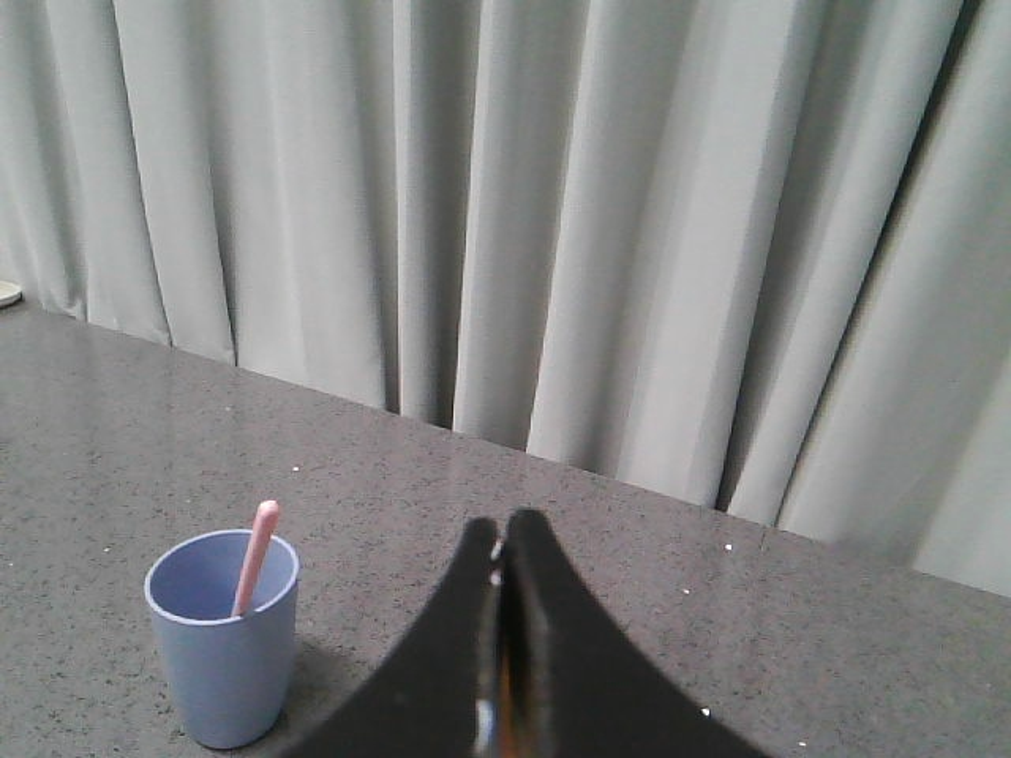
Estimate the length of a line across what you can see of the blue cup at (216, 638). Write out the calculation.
Actual span ≈ 7.0 cm
Endpoints: (157, 638), (294, 638)
Apparent span = 294 − 157 = 137 px
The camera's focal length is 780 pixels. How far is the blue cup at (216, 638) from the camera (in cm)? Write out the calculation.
Depth = focal length × actual span / apparent span = 780 × 7.0 / 137 = 39.9 cm
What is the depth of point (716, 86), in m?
0.60
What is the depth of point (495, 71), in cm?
66.3
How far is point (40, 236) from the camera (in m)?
0.95
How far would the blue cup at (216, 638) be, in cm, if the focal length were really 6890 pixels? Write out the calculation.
Depth = focal length × actual span / apparent span = 6890 × 7.0 / 137 = 352.0 cm
